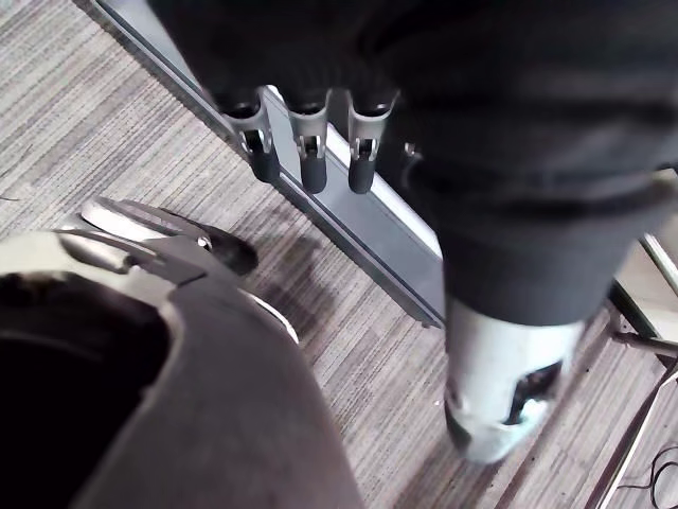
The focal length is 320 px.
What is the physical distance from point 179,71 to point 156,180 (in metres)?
0.179

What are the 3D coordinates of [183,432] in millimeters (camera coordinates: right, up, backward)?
(-42, -43, -83)

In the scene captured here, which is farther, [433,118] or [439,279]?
[439,279]

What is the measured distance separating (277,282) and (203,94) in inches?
11.60

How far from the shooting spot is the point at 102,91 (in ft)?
1.627

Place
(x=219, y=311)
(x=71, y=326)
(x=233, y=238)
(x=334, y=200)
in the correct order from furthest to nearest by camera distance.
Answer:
(x=233, y=238) > (x=334, y=200) > (x=219, y=311) > (x=71, y=326)

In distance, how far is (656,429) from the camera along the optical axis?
0.781 metres

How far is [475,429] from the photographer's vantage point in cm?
9.4

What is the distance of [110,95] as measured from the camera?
1.636 feet

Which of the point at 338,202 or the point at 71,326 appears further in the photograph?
the point at 338,202

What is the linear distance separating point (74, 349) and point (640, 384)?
1.106 m

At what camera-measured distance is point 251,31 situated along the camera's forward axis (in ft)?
0.227

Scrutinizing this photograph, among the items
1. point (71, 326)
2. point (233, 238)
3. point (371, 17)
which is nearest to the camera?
point (371, 17)

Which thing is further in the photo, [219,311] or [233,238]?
[233,238]

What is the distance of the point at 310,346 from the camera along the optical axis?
572mm

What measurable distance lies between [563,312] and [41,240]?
0.700ft

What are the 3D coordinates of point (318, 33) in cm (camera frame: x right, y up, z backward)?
(-0.6, 4.5, -6.4)

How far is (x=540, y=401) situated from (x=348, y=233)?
392 millimetres

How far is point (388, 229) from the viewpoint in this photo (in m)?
0.474

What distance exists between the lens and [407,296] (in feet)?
1.589

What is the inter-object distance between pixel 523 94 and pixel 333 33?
3.8 cm

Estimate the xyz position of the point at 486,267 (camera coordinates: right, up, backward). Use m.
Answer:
(0.029, -0.001, -0.067)

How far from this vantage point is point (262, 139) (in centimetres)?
14.7
